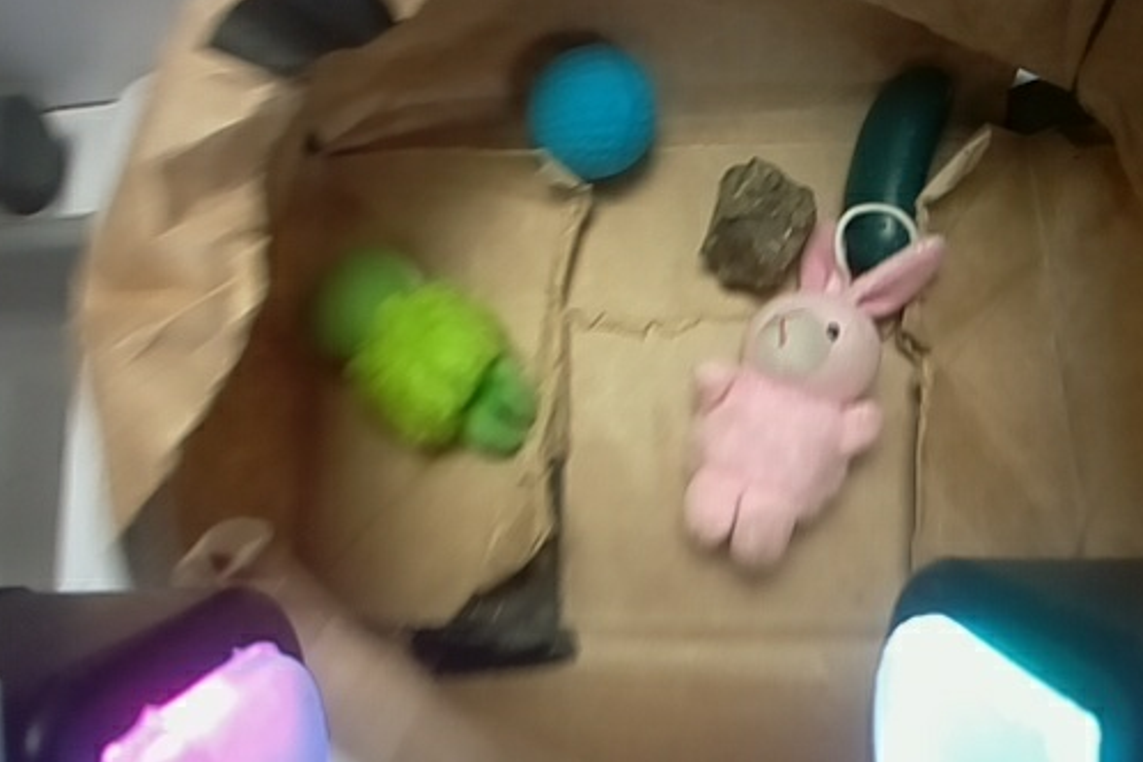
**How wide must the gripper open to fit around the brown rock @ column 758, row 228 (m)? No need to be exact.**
Around 0.03 m across.

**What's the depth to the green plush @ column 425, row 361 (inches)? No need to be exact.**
I'd estimate 8 in.

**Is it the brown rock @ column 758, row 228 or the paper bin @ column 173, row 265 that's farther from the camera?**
The brown rock is the farther one.

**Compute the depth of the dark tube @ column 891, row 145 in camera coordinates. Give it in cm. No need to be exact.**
Depth: 23 cm.

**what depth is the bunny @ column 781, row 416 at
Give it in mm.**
About 204 mm from the camera.

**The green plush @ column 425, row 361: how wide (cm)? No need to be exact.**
Looks like 5 cm.

